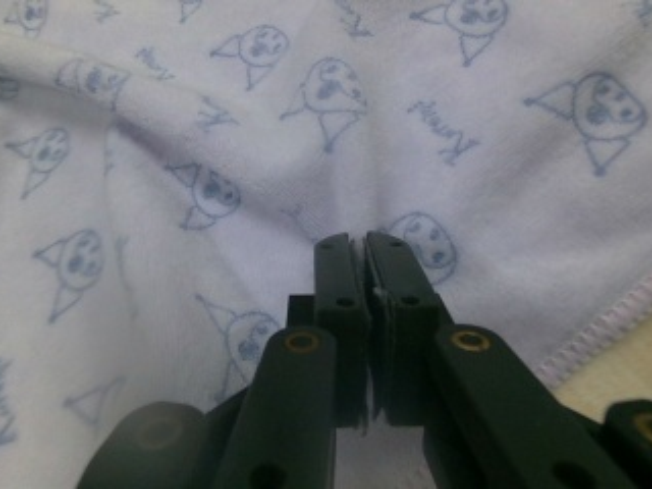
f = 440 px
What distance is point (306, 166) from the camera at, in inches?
5.2 in
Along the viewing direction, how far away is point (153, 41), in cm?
18.7 cm
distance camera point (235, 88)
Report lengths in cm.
16.9 cm
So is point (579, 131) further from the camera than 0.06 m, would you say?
yes
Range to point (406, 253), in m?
0.096 m
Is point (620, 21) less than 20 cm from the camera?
yes
